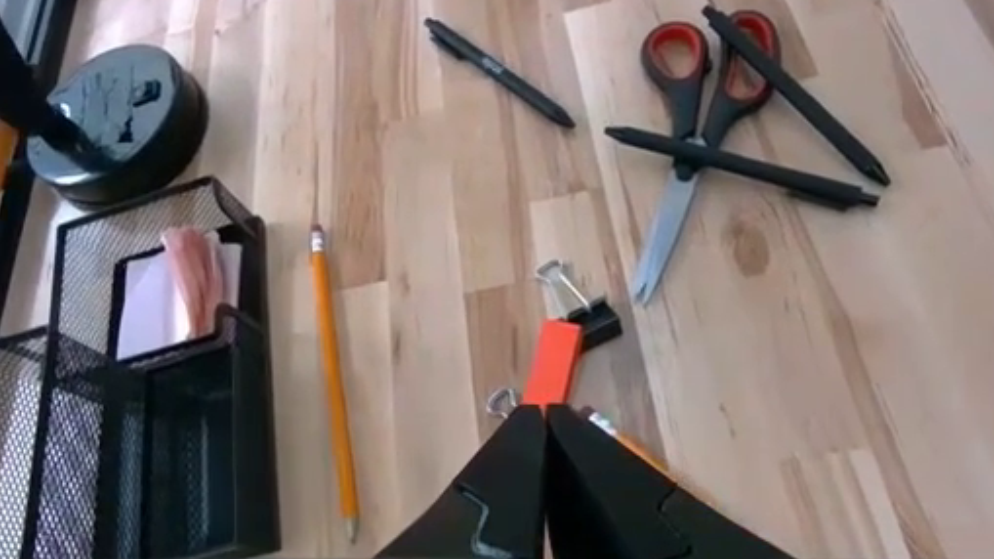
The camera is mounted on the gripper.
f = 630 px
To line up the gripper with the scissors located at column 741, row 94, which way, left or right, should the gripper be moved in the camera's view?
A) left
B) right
B
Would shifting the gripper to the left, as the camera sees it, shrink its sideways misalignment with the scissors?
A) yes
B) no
B
